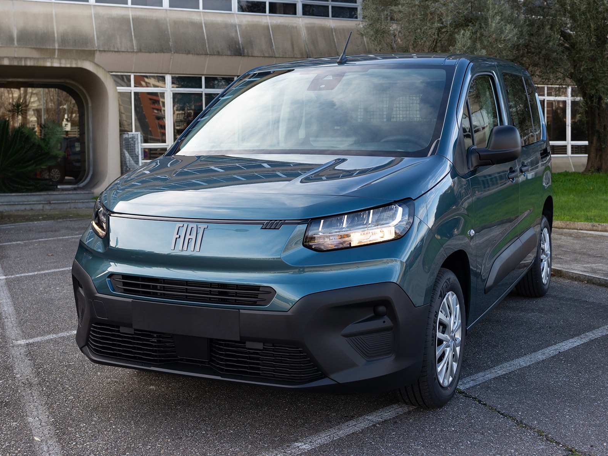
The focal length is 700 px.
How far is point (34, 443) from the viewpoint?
321cm

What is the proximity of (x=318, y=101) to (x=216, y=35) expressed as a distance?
17.7 m

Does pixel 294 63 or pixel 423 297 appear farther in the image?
pixel 294 63

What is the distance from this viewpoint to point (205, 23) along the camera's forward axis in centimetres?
2098

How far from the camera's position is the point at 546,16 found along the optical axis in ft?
59.2

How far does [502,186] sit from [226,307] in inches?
88.2

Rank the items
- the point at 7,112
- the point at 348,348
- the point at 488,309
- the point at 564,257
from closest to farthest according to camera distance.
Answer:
the point at 348,348, the point at 488,309, the point at 564,257, the point at 7,112

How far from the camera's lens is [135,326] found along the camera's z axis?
10.3 ft

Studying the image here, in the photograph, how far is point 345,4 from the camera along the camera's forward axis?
22.8 meters

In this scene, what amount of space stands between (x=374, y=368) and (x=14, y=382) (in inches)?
88.0

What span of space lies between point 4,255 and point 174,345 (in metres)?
6.54

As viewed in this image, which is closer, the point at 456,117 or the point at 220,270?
the point at 220,270

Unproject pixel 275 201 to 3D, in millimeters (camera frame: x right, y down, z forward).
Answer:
(-127, -117, 3119)

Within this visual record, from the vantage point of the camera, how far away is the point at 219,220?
3.08 m

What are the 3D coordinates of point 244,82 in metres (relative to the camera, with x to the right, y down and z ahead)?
(-0.41, -1.01, 4.90)

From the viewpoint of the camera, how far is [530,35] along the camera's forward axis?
59.8ft

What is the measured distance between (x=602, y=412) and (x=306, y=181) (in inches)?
75.2

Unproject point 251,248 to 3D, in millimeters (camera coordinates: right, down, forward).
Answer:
(-224, 86, 2986)

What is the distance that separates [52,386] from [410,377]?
2082mm

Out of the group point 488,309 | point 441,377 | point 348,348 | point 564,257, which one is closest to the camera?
point 348,348

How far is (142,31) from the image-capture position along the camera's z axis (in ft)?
66.6

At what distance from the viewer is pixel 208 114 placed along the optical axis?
4725 mm

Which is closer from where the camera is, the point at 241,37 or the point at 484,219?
the point at 484,219
